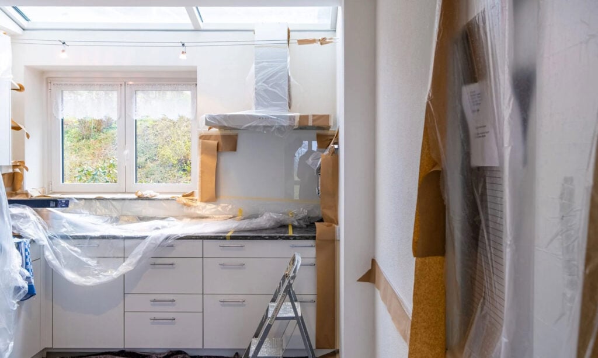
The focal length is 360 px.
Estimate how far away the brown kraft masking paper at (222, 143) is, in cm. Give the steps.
Edges: (199, 139), (237, 139)
Physical size ≈ 30.6 cm
Size in the image = 237 − 199 = 38 px
Distance from the camera = focal length × physical size ÷ size in the image = 360 × 30.6 ÷ 38 = 289.9 cm
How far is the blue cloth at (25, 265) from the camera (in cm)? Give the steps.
Edges: (22, 238), (28, 299)
Physical size ≈ 34.7 cm
Size in the image = √((28 − 22)² + (299 − 238)²) = 61 px
Distance from the camera = focal length × physical size ÷ size in the image = 360 × 34.7 ÷ 61 = 204.8 cm
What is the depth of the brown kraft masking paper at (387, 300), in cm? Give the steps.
Edges: (364, 272), (408, 342)
Physical size ≈ 31.8 cm
Size in the image = √((408 − 364)² + (342 − 272)²) = 83 px
Distance from the camera = focal length × physical size ÷ size in the image = 360 × 31.8 ÷ 83 = 137.9 cm
